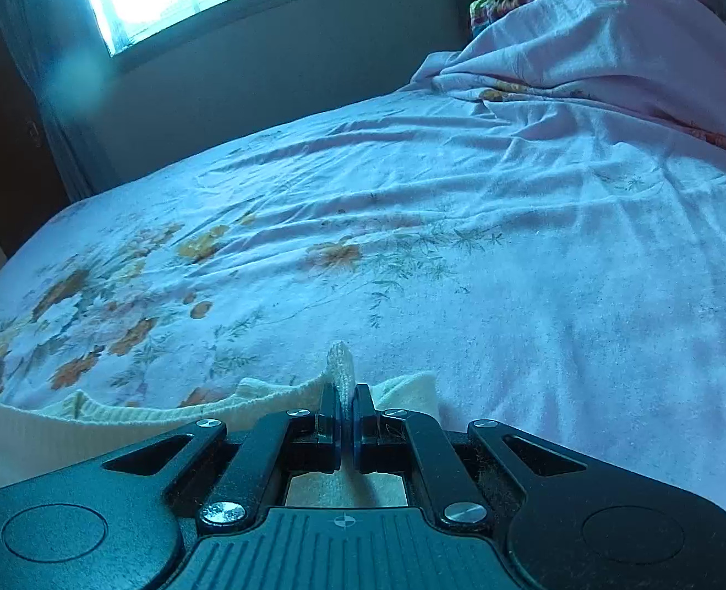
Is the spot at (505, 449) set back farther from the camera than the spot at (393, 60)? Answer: No
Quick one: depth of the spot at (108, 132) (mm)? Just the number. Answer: 1531
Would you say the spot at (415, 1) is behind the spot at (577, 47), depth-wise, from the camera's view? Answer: Yes
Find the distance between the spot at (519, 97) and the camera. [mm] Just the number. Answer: 510
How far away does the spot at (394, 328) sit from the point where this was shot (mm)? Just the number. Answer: 253
